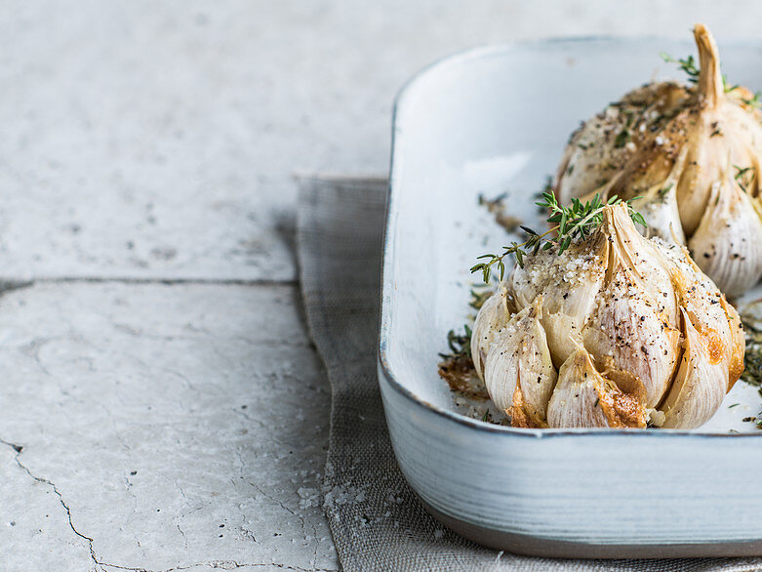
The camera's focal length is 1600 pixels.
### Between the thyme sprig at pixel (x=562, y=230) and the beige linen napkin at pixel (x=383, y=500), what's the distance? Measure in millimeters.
91 mm

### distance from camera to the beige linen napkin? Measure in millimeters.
454 mm

